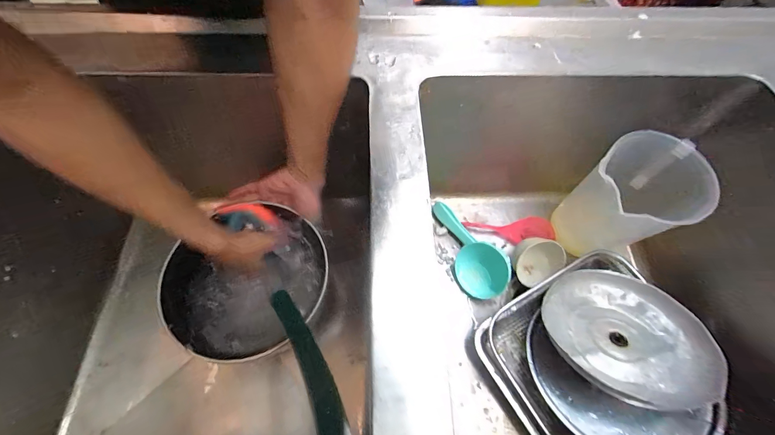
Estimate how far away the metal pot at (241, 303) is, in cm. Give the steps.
Endpoints: (158, 281), (327, 281)
Physical size ≈ 25.8 cm
Apparent size = 327 − 158 = 169 px
Focal length ≈ 330 px
Distance from the camera = focal length × physical size ÷ apparent size = 330 × 25.8 ÷ 169 = 50.4 cm
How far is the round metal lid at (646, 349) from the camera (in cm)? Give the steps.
Endpoints: (544, 293), (725, 395)
Physical size ≈ 31.3 cm
Apparent size = √((725 − 544)² + (395 − 293)²) = 208 px
Distance from the camera = focal length × physical size ÷ apparent size = 330 × 31.3 ÷ 208 = 49.7 cm
